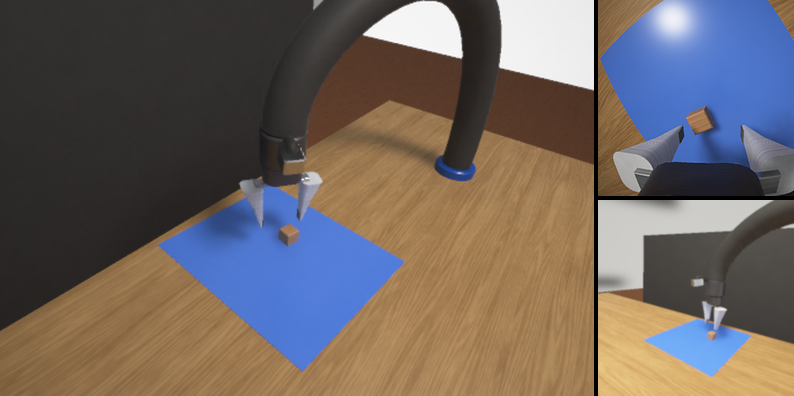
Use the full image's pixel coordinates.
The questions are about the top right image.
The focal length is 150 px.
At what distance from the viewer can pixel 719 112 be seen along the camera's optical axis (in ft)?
0.627

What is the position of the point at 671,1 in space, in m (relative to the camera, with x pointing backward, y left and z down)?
(-0.176, 0.041, -0.134)

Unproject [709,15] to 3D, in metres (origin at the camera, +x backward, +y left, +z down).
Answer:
(-0.170, -0.014, -0.108)

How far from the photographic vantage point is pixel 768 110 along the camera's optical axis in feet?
0.587

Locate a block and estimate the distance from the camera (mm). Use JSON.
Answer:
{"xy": [700, 120], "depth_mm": 172}

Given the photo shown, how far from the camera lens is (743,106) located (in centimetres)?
18.4

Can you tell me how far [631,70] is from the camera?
0.204 metres

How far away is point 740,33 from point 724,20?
27 millimetres

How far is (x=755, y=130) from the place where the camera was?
18.7 cm

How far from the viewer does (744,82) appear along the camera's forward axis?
178mm

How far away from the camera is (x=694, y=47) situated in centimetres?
18.2

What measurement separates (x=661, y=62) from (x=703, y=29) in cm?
7.2

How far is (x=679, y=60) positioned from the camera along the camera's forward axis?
0.188m
